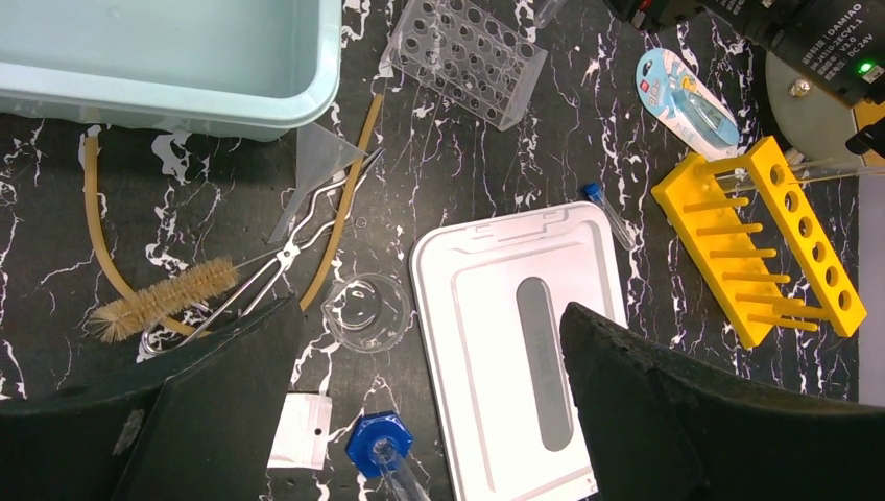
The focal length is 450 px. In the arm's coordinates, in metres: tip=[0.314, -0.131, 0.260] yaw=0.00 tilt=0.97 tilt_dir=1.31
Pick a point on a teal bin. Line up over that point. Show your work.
Teal bin: pixel (207, 67)
Spot straight below the gripper: (328, 287)
Gap right in the image ≈ -0.096 m
Gap up in the image ≈ 0.169 m
Image right, in the arm's axes = (cos(yaw), sin(yaw)) = (cos(0.00), sin(0.00)) = (1.000, 0.000)
Image up, in the arm's axes = (-sin(yaw), cos(yaw)) = (0.000, 1.000)
Move = gap right * image right + gap up * image up = -0.096 * (1.000, 0.000) + 0.169 * (0.000, 1.000) = (-0.096, 0.169) m
Goal = tip + move = (0.314, -0.131) + (-0.096, 0.169) = (0.218, 0.038) m
Distance to move = sqrt((-0.096)^2 + 0.169^2) = 0.194 m
Lined up before the move (within 0.02 m)? 0.194 >= 0.02, so no
